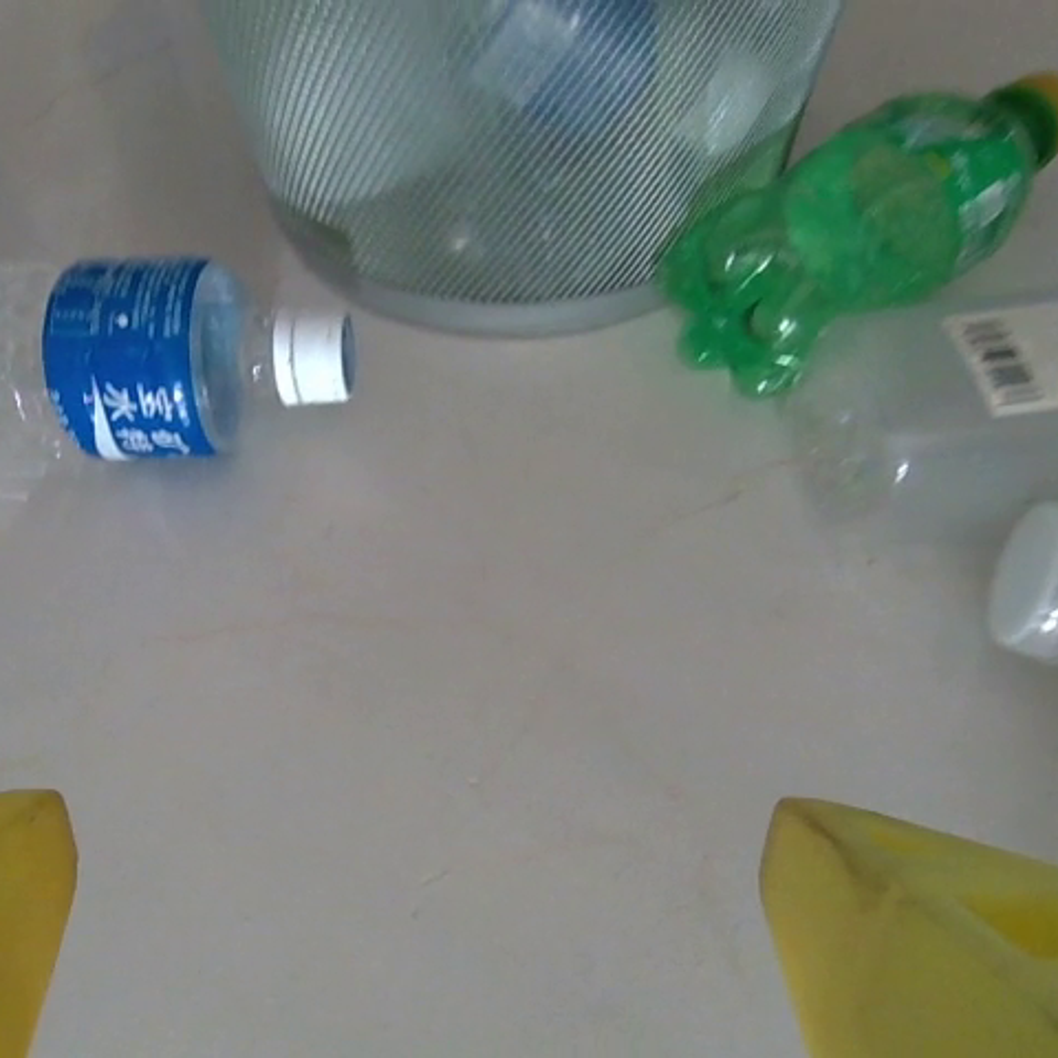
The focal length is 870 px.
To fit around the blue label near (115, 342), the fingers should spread 2 in.
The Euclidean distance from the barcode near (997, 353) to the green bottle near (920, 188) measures 3 in.
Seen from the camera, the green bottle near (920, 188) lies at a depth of 10 in.
